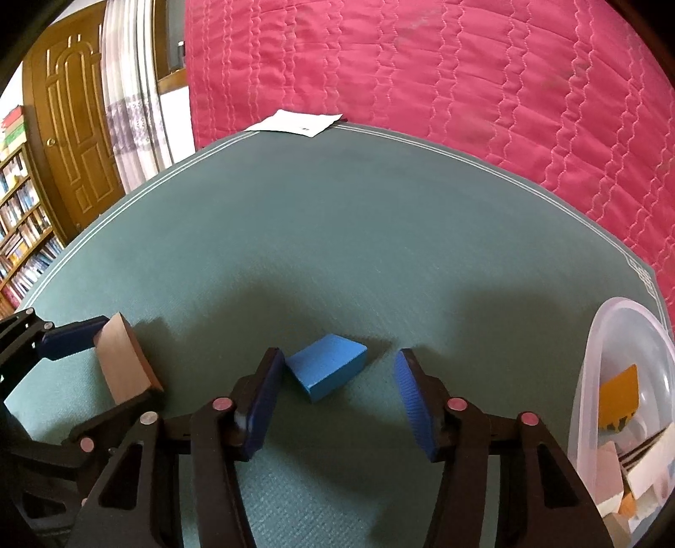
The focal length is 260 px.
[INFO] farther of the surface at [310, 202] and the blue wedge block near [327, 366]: The surface at [310, 202].
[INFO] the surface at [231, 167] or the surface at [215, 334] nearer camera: The surface at [215, 334].
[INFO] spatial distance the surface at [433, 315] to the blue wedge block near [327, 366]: 2.8 inches.
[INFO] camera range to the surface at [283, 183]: 9.6 inches.
